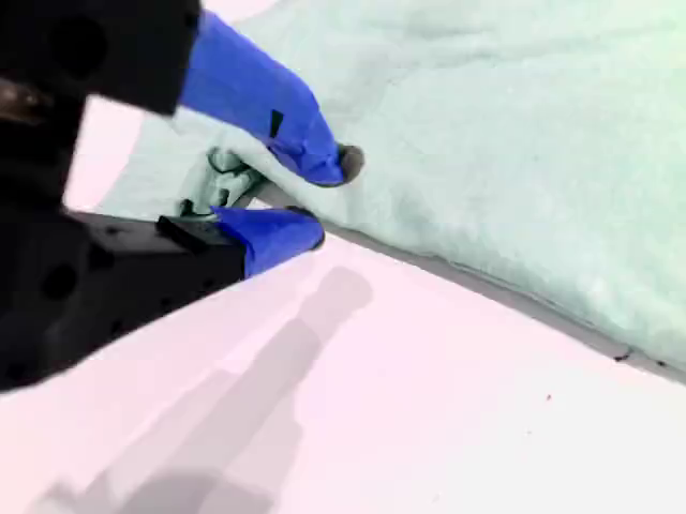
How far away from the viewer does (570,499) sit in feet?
0.304

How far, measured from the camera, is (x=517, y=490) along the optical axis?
9.7 cm
